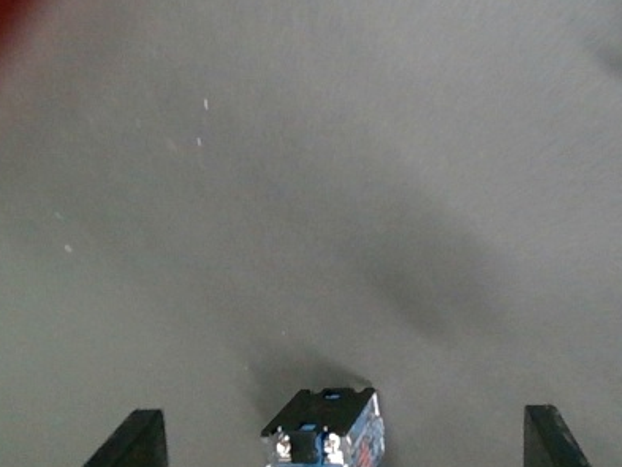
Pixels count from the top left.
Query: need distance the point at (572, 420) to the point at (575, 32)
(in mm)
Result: 124
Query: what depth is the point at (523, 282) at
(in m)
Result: 0.192
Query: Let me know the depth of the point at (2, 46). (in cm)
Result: 24.8
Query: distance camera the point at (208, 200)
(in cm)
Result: 22.9
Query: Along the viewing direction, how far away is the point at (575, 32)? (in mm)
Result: 171
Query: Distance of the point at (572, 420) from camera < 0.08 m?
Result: No
